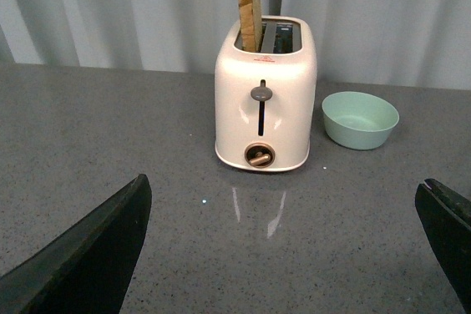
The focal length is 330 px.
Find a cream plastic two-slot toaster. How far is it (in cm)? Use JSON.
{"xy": [263, 88], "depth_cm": 36.8}
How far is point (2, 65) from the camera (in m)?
0.77
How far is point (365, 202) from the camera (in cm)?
42.1
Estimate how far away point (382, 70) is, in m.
0.71
